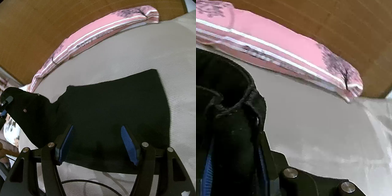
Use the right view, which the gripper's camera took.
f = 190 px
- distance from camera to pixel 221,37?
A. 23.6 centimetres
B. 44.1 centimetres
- B. 44.1 centimetres
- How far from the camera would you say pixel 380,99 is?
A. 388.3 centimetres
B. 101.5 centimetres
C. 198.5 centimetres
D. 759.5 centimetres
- B. 101.5 centimetres
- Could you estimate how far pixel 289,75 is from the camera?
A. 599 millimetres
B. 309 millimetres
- A. 599 millimetres
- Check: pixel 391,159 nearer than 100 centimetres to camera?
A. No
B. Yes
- B. Yes
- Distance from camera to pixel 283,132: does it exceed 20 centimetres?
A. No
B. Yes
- B. Yes
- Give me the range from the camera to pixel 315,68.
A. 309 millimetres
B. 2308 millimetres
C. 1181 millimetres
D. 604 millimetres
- D. 604 millimetres
